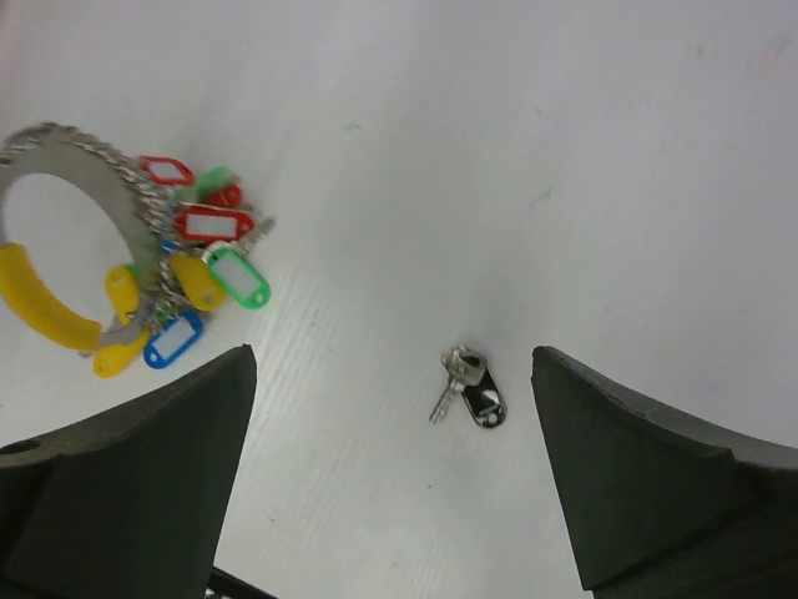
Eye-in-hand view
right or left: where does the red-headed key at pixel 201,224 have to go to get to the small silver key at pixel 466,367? Right.
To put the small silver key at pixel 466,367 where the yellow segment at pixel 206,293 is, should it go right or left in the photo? Left.
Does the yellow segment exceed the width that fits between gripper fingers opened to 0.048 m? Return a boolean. False
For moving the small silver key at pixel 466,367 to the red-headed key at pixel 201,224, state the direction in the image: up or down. Up.
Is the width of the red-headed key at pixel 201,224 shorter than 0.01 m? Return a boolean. False
